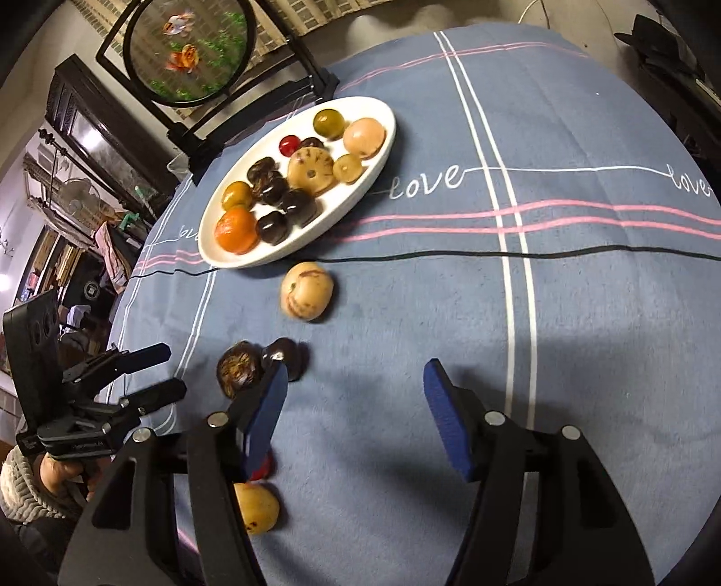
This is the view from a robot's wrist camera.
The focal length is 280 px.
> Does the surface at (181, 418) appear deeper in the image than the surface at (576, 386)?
yes
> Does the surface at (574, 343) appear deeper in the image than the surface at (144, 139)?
no
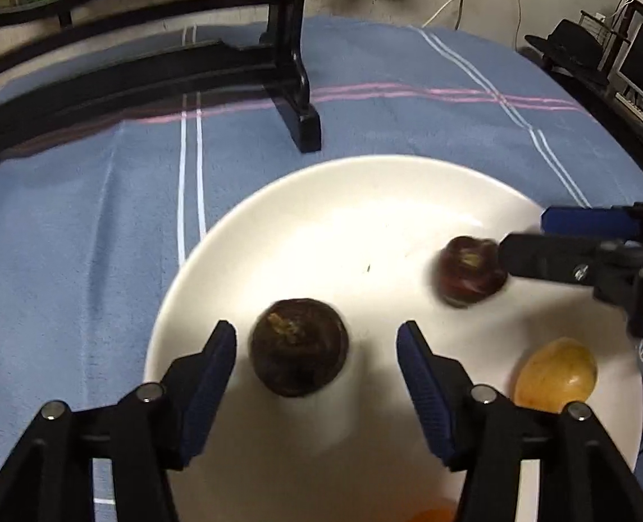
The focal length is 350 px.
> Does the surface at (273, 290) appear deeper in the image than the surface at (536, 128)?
no
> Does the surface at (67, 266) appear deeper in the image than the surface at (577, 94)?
no
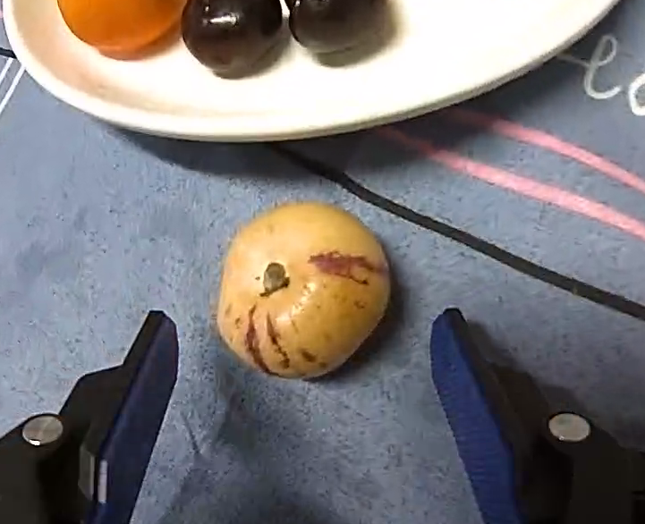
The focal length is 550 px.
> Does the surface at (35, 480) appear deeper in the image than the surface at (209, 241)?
no
